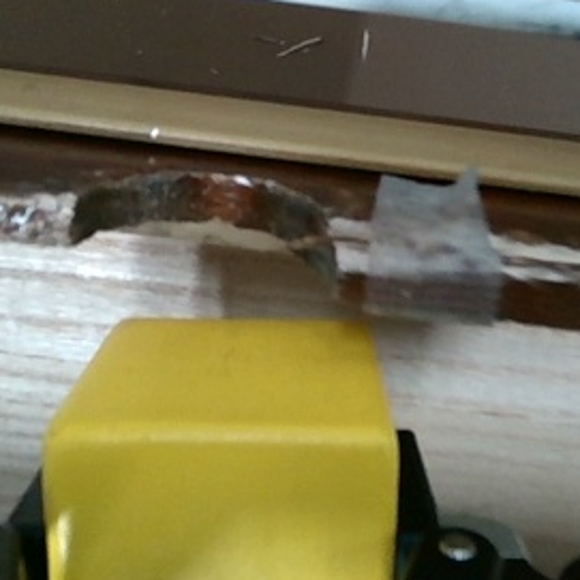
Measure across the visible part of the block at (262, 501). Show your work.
Real size: about 5.0 cm
Opposite edges: (43, 501), (397, 501)
Size in pixels = 397 - 43 = 354 px
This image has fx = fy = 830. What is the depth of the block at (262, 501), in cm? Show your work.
Distance from the camera = focal length * real size / size in pixels = 830 * 5.0 / 354 = 11.7 cm
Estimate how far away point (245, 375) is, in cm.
13.6
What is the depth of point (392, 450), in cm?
11.9
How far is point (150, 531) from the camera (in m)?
0.12
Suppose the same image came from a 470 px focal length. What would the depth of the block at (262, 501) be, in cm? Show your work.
Distance from the camera = focal length * real size / size in pixels = 470 * 5.0 / 354 = 6.6 cm
